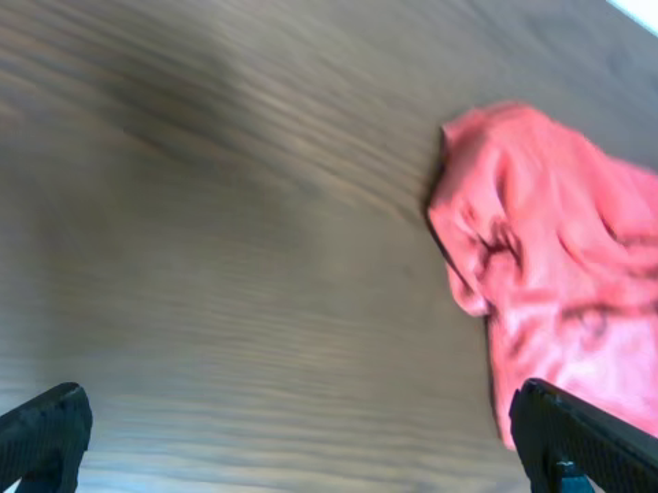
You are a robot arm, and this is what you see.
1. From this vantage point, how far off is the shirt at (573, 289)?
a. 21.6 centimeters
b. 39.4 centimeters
b
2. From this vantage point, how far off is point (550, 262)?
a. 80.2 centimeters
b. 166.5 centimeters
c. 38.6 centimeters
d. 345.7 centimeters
c
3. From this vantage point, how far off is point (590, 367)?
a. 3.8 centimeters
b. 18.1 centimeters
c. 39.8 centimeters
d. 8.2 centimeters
c
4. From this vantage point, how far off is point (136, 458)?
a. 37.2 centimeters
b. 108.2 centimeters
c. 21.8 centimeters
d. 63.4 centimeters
c
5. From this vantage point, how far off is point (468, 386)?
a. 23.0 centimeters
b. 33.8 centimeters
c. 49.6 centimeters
b
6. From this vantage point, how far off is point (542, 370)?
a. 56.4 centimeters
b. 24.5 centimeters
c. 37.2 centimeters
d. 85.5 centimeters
c
